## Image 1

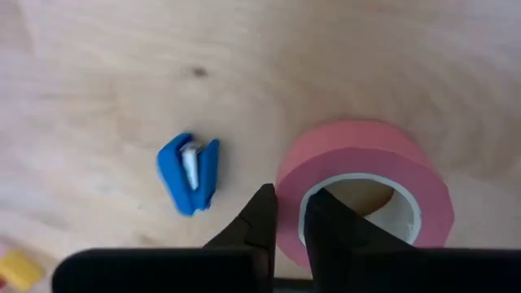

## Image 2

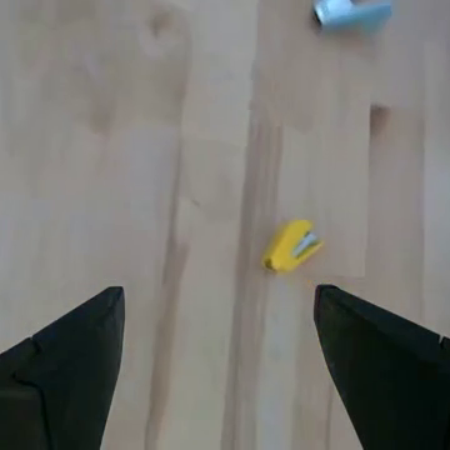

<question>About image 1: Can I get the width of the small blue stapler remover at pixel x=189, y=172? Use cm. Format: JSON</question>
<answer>{"estimate_cm": 2.7}</answer>
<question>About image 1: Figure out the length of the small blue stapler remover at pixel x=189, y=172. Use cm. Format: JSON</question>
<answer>{"estimate_cm": 3.9}</answer>
